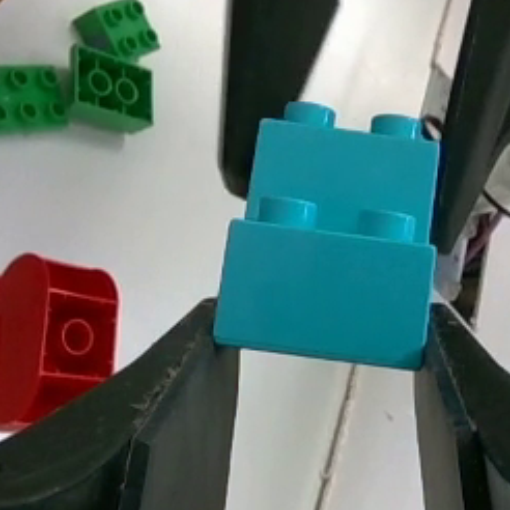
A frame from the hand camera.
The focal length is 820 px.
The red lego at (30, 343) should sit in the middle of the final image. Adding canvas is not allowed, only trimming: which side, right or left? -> Right.
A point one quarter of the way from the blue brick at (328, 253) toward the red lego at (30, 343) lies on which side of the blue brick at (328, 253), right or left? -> Left.
